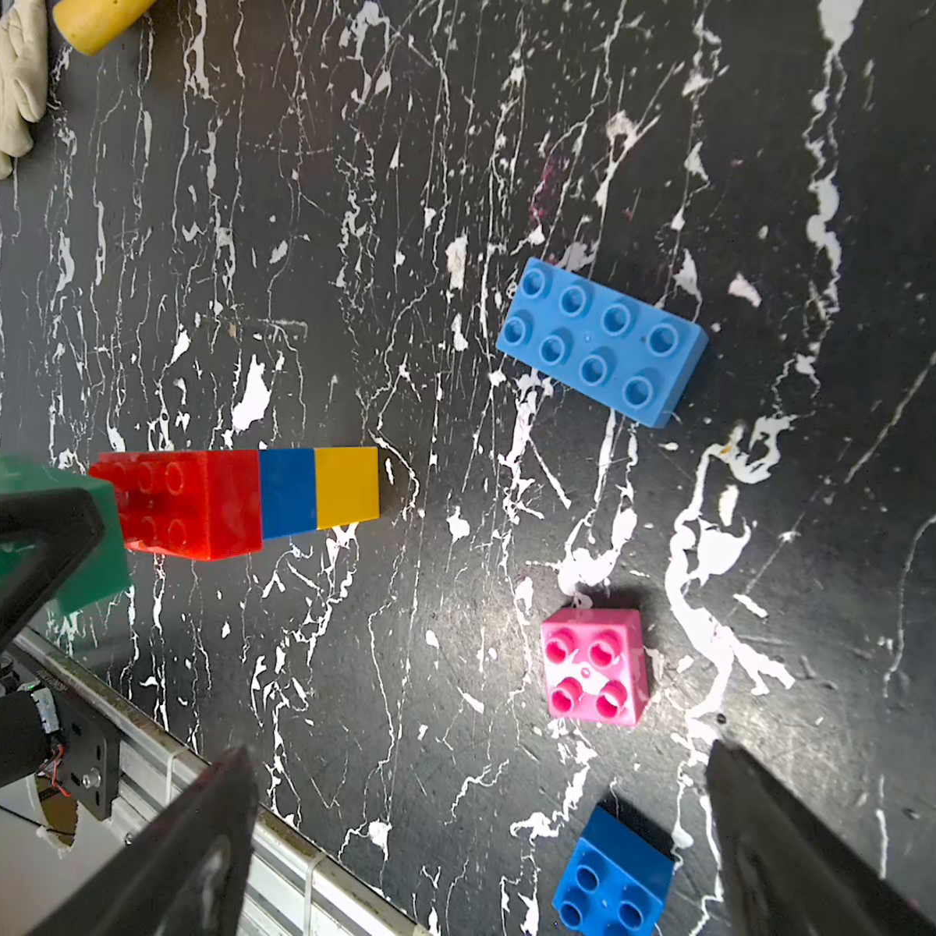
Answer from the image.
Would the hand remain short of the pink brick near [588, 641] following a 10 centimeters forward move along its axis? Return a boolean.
false
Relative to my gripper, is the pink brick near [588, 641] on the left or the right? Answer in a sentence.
With respect to the fingers, the pink brick near [588, 641] is located on the right.
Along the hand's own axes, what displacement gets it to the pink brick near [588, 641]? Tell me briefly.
Move 3.3 centimeters right, 3.9 centimeters down and 7.3 centimeters forward.
